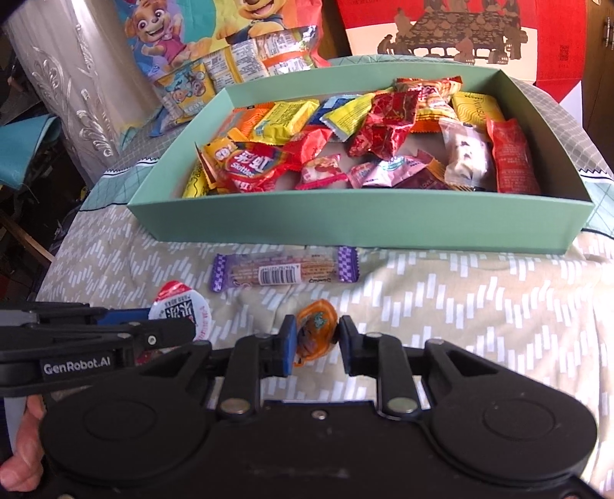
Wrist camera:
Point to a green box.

[344, 227]

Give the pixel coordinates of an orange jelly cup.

[316, 332]

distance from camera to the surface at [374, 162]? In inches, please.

9.5 inches.

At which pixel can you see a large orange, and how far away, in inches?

Not in view.

